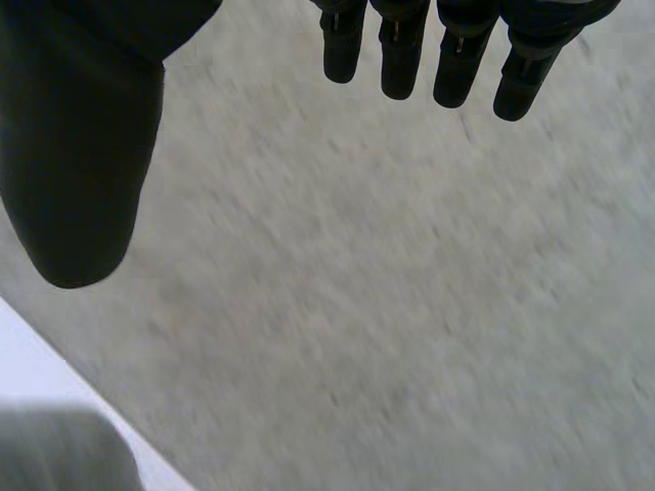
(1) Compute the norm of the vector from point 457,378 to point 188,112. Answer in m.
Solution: 0.51 m.
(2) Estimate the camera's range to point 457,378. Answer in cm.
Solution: 55 cm.
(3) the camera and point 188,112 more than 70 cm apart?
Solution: No.
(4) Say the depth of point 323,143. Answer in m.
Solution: 0.54 m.
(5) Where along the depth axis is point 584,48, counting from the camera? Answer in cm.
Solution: 57 cm.
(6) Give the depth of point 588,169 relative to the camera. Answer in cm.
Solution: 56 cm.
